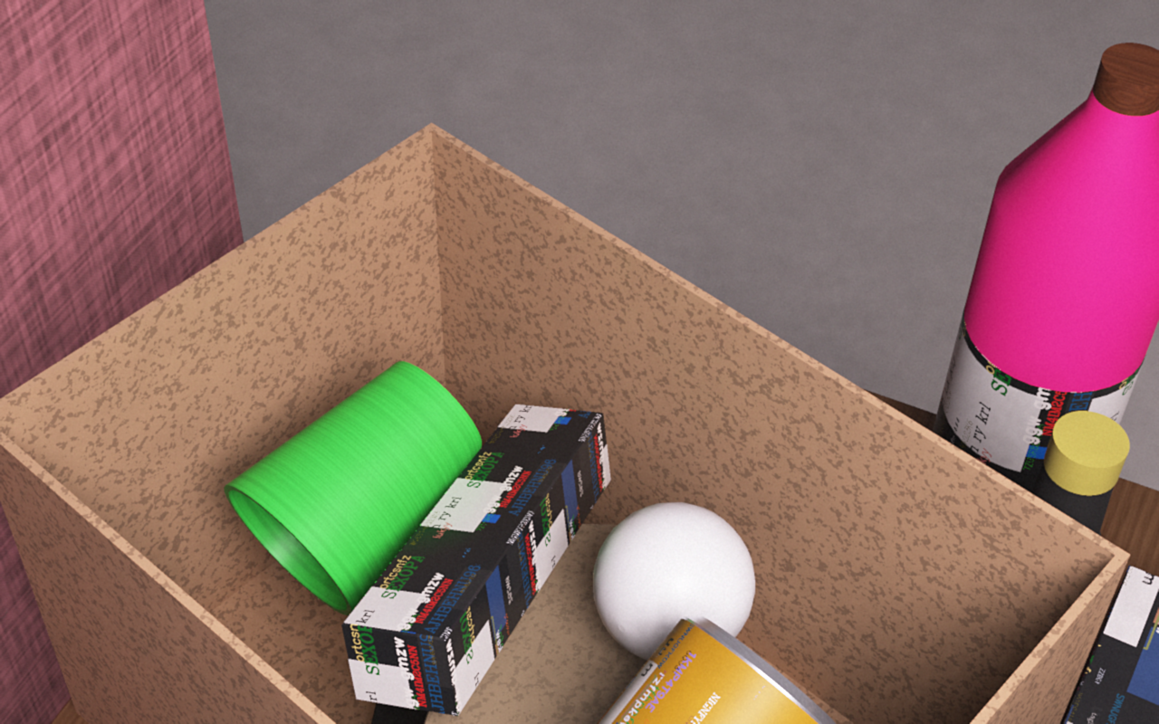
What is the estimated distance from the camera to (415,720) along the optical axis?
2.690ft

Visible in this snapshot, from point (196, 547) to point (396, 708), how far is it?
5.08 inches

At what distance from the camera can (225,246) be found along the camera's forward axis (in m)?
1.181

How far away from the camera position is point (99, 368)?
73.0 cm

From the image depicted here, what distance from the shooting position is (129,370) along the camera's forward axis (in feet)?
2.445

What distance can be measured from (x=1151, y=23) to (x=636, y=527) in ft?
6.410

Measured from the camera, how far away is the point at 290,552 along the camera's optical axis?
2.607ft

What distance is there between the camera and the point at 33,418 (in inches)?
28.15

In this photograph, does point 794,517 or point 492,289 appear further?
point 492,289

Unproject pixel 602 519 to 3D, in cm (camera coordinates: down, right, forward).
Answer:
(8.4, 1.2, 91.5)

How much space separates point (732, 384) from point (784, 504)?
6.6cm

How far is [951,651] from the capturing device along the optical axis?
76.4cm

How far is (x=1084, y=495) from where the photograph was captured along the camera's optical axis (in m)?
0.685

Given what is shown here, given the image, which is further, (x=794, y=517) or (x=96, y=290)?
(x=96, y=290)

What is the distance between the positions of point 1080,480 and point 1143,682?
0.166m

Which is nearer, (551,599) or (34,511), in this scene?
(34,511)

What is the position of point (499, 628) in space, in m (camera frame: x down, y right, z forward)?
(0.111, -0.033, 0.713)

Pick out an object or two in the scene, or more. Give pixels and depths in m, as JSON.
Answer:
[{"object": "cup", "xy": [357, 483], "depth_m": 0.738}, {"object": "ball", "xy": [671, 575], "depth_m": 0.675}]
